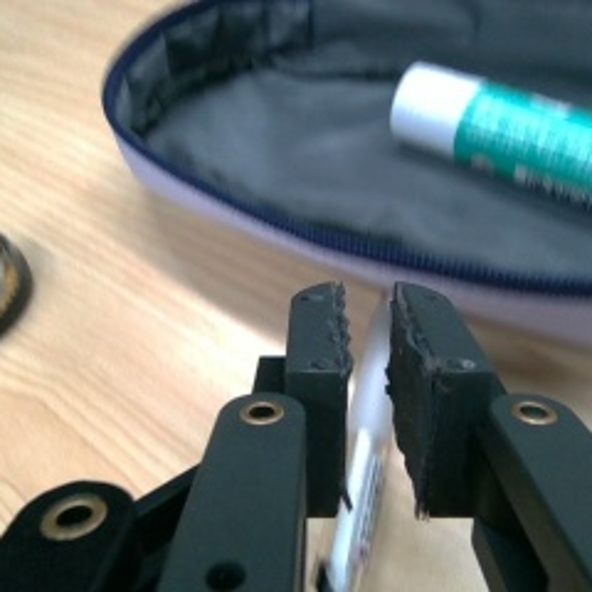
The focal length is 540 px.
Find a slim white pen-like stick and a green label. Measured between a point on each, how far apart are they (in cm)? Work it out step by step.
Slim white pen-like stick: pixel (366, 418), depth ~ 13.8 cm
Green label: pixel (553, 149), depth ~ 15.6 cm
Offset across the image ~ 9.3 cm
Depth offset = 15.6 - 13.8 = 1.8 cm
Straight-line distance = sqrt(offset across the image**2 + depth offset**2) = sqrt(9.3**2 + 1.8**2) = 9.5 cm
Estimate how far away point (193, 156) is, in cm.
18.9
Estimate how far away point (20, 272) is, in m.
0.187
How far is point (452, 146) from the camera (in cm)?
17.5
